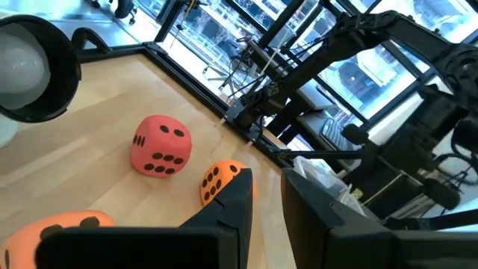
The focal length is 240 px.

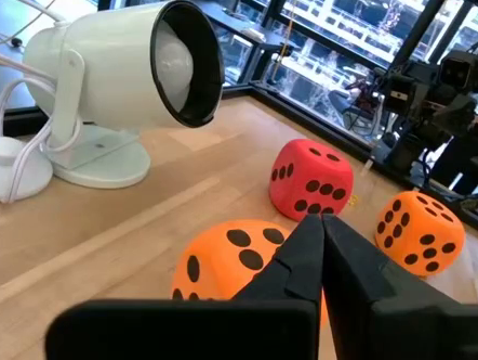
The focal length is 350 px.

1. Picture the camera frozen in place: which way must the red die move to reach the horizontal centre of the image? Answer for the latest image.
left
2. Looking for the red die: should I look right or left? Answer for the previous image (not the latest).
left
